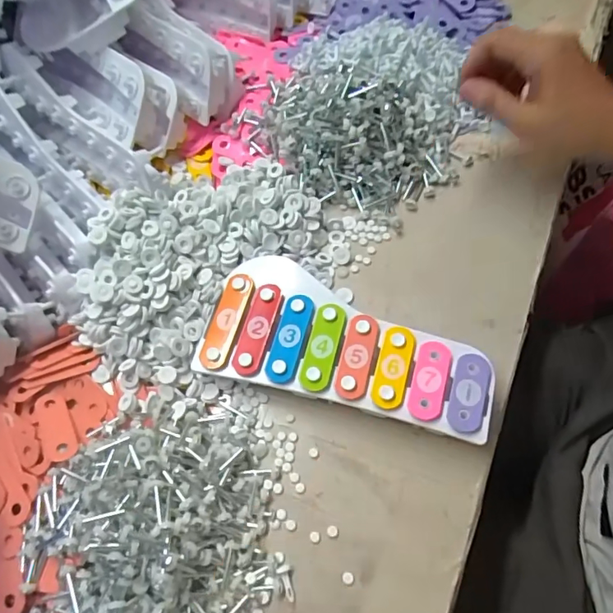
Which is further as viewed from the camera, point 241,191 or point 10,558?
point 241,191

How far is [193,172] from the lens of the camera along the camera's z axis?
49.2 cm

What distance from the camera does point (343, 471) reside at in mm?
366

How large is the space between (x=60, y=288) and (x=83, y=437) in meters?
0.127

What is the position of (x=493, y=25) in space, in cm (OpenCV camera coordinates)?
(21.4, -32.3, 59.4)

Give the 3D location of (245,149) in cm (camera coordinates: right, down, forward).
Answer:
(-6.4, -16.1, 49.9)

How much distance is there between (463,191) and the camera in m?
0.481

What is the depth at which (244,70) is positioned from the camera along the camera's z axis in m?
0.554

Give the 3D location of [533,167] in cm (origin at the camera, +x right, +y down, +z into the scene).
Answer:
(21.4, -13.1, 48.3)

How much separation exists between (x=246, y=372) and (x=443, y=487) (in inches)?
6.67

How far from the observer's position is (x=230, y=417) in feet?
1.266

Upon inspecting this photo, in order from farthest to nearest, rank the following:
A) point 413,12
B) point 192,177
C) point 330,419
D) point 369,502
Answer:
point 413,12
point 192,177
point 330,419
point 369,502

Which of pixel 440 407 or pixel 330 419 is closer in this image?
pixel 440 407

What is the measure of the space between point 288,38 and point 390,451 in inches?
18.86

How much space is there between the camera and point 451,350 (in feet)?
1.206

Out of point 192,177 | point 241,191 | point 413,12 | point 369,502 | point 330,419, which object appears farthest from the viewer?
point 413,12

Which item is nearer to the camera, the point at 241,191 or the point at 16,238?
the point at 16,238

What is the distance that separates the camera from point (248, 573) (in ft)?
1.090

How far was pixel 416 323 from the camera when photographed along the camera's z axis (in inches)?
16.72

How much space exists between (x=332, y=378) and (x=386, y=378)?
4.0 cm

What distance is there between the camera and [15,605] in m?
0.317

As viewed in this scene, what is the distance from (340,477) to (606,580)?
0.224 meters

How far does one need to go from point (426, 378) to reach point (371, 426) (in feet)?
0.205
